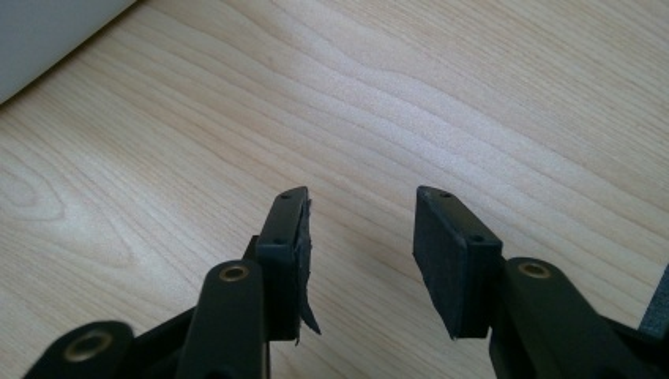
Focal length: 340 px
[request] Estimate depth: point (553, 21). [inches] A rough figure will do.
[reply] Point (553, 21) sits about 6 in away.
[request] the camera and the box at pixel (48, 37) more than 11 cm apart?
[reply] Yes.
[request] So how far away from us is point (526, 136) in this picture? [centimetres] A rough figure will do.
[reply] Around 14 cm.
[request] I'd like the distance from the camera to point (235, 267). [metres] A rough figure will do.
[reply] Somewhere near 0.07 m.
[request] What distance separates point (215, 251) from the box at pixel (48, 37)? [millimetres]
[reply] About 110 mm.
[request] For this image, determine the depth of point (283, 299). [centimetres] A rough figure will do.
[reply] 7 cm or so.
